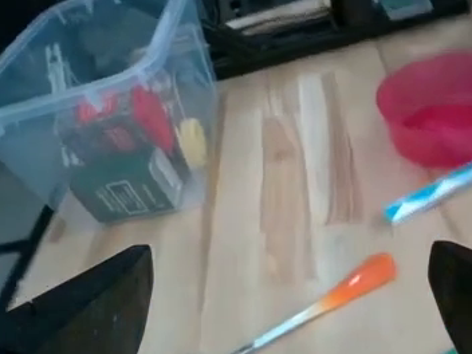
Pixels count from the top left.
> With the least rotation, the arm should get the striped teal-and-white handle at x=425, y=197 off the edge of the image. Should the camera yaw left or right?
Left
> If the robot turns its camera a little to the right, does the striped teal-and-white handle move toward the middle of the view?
Yes
